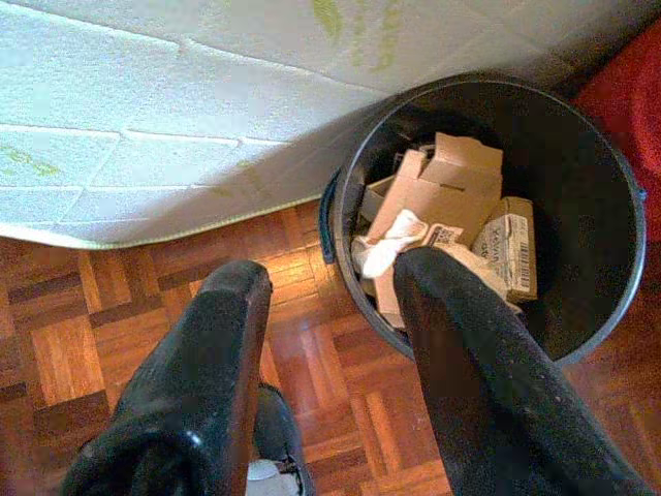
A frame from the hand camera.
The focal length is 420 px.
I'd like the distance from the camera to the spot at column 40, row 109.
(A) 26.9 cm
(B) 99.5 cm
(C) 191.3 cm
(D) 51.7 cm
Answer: A
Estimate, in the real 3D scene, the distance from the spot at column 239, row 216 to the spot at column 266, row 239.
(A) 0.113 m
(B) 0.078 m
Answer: B
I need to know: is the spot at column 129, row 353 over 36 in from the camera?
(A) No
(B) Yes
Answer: A
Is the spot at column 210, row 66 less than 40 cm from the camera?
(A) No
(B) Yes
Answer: B
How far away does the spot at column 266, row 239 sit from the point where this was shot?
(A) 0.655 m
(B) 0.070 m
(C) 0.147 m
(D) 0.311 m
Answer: A
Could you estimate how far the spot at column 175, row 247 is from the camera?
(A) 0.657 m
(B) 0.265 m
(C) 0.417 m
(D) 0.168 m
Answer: A
